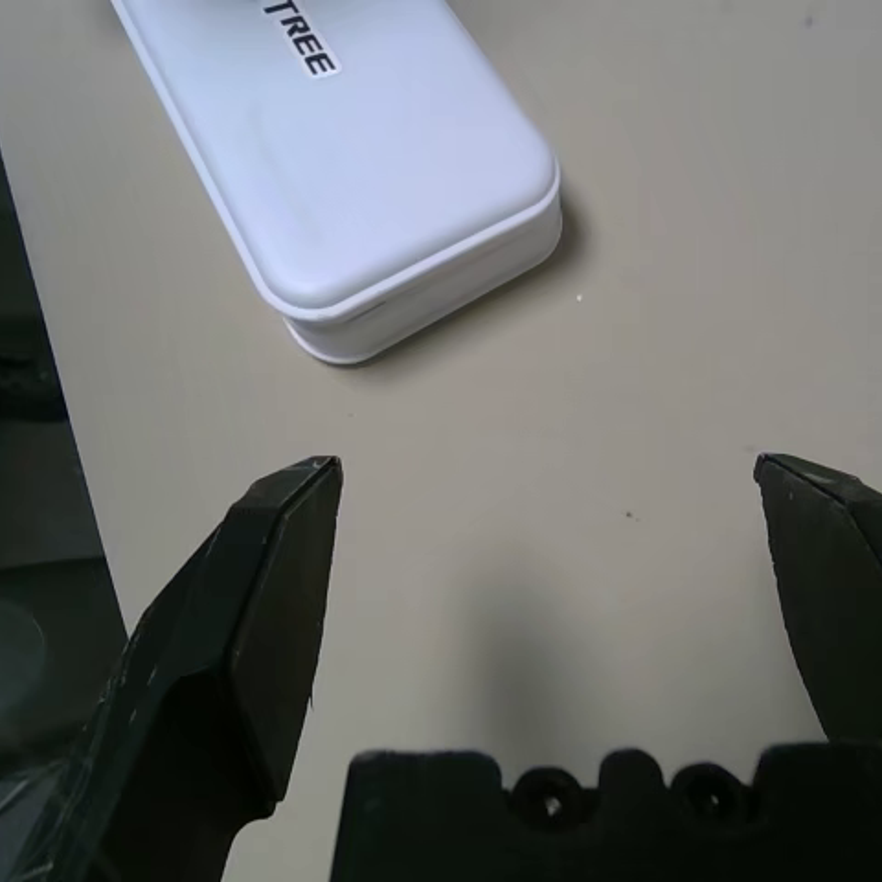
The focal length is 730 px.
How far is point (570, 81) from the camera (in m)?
0.23
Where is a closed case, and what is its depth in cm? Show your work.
Location: (375, 166)
Endpoints: (211, 195), (484, 55)
Apparent size = √((484 - 211)² + (195 - 55)²) = 307 px
Real size ≈ 8.8 cm
Distance from the camera = focal length · real size / apparent size = 730 · 8.8 / 307 = 20.9 cm
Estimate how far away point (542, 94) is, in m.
0.23
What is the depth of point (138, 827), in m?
0.07
